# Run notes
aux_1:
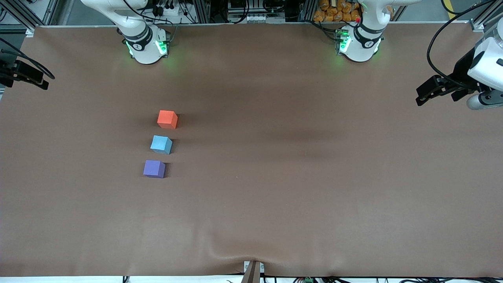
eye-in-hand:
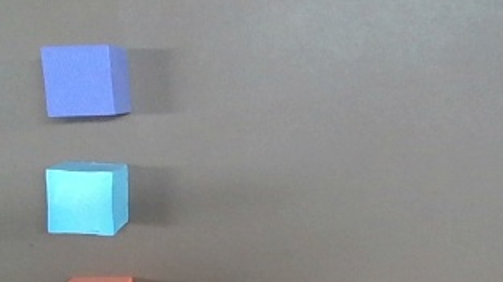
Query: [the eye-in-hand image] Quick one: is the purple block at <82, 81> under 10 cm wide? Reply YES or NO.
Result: YES
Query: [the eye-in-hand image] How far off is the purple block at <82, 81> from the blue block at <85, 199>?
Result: about 10.4 cm
